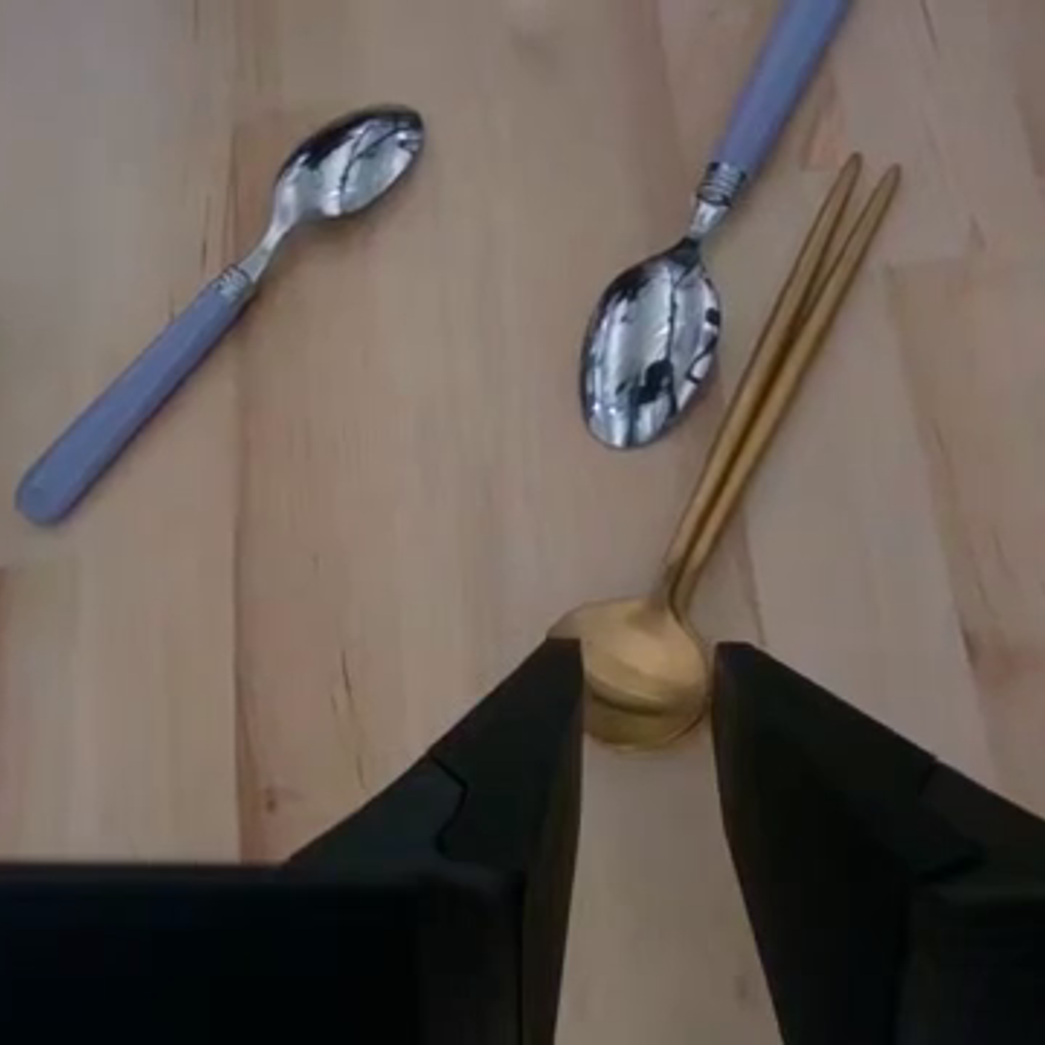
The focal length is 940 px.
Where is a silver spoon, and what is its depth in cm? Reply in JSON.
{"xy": [352, 158], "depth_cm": 28.3}
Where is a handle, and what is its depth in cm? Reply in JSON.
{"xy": [108, 425], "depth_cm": 27.1}
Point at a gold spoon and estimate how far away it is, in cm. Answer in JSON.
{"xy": [642, 648], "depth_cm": 21.7}
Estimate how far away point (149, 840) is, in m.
0.242
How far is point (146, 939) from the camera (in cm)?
3.4
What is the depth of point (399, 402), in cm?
26.5
